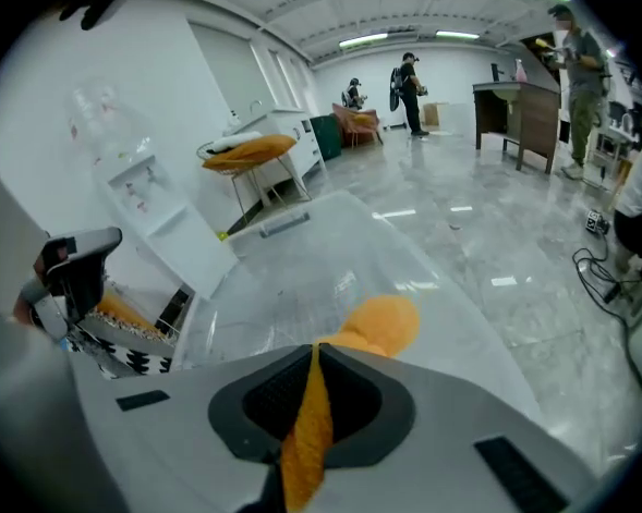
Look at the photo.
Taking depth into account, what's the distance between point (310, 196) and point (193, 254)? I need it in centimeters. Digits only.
101.3
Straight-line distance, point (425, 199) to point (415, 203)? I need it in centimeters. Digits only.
7.2
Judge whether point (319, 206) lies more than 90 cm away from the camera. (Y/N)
N.
